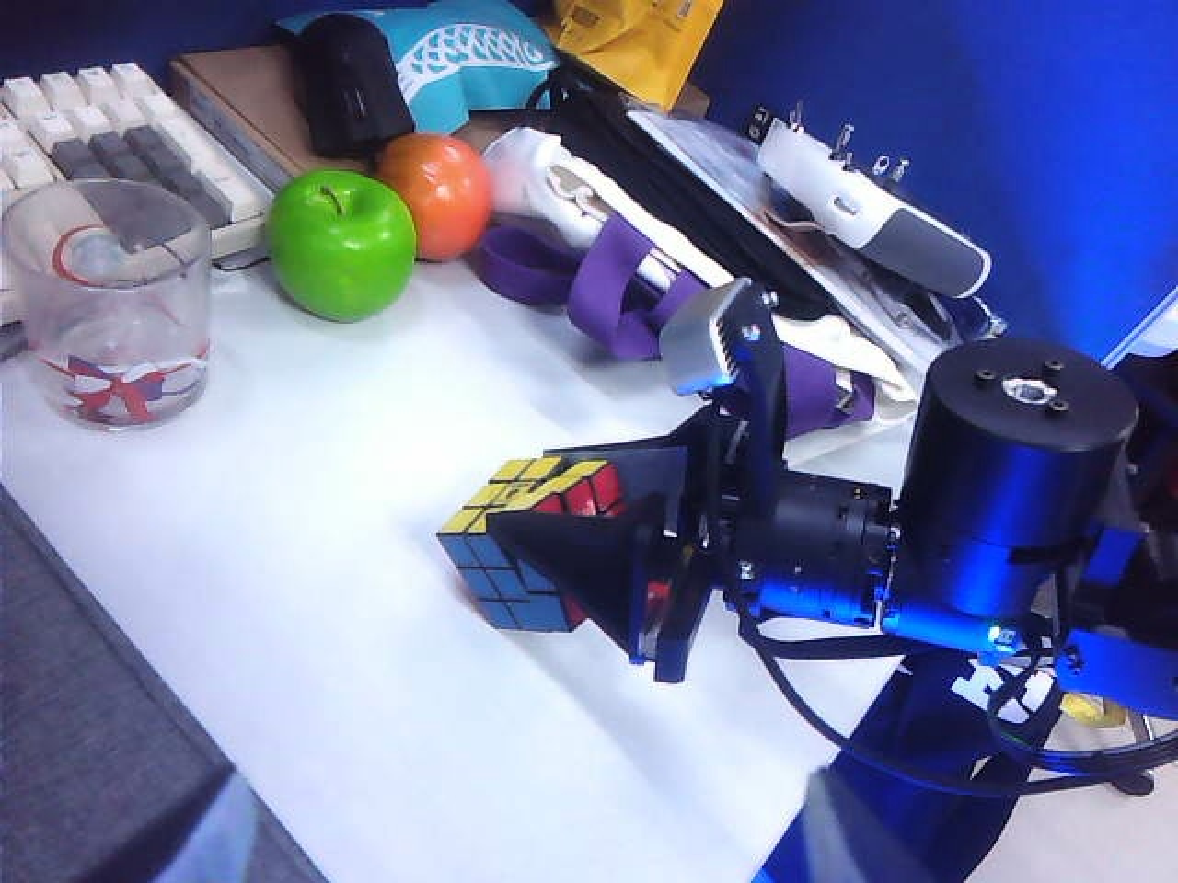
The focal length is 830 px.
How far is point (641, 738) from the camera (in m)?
0.38
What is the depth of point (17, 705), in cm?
29.0
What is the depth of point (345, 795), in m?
0.32
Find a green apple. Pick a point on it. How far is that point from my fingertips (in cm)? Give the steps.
Where the fingertips would meet: at (522, 778), depth ≈ 9.5 cm
Green apple: at (341, 234), depth ≈ 44.5 cm
Forward = object depth - fingertip depth = 44.5 - 9.5 = 35.0 cm
Right of the fingertips ≈ -13.0 cm
Down from the fingertips ≈ -14.9 cm
Straight-line distance = √(forward² + right² + down²) = √(35.0² + (-13.0)² + (-14.9)²) = 40.2 cm
